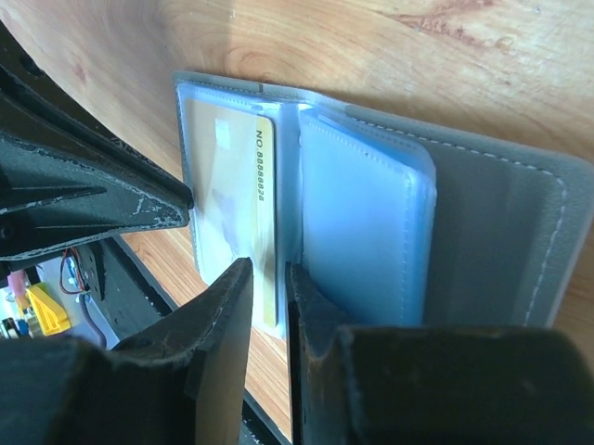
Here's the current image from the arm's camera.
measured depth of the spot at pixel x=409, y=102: 4 in
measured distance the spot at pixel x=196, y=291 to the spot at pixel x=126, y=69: 5 in
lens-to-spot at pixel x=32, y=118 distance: 5 in
